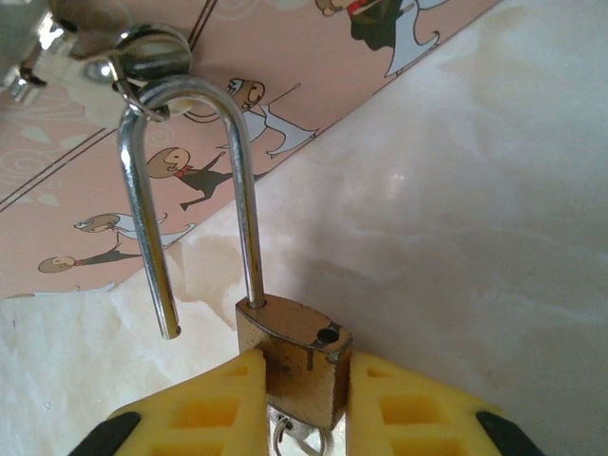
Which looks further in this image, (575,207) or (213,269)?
(213,269)

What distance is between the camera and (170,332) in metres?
0.084

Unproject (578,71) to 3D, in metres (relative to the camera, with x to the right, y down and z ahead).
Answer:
(0.055, -0.032, 0.074)

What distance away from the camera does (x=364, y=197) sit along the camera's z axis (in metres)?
0.098

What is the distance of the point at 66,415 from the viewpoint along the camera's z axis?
0.569 feet

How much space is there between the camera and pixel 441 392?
0.230 feet

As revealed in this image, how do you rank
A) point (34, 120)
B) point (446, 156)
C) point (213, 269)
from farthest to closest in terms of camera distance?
1. point (213, 269)
2. point (446, 156)
3. point (34, 120)

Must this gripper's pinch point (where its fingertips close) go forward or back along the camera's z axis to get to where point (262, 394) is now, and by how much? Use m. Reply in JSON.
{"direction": "back", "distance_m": 0.022}

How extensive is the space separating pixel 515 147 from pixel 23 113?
9.6 cm

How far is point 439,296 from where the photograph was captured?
0.282 ft

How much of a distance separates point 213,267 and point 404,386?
7.6 centimetres

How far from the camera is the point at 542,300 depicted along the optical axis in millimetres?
75

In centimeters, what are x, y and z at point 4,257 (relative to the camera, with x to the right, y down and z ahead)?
(-8.4, 0.8, 10.3)

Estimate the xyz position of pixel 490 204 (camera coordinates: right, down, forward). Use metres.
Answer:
(0.041, -0.005, 0.081)

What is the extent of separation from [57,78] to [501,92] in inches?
3.39

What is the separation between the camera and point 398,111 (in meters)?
0.094

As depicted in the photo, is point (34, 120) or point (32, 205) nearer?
point (34, 120)

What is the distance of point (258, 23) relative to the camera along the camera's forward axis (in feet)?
0.218

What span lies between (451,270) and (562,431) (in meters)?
0.037

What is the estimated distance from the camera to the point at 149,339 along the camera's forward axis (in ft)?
0.471

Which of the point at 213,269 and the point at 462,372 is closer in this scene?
the point at 462,372

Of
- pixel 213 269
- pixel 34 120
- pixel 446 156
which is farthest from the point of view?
pixel 213 269

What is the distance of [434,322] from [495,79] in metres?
0.057

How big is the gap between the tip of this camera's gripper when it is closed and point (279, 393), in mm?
10

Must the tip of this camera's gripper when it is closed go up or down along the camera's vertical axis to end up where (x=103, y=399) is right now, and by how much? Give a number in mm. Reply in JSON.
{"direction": "down", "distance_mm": 38}

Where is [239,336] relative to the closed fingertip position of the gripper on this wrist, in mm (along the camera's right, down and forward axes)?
(-18, -8, 1)

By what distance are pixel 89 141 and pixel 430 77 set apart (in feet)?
0.258
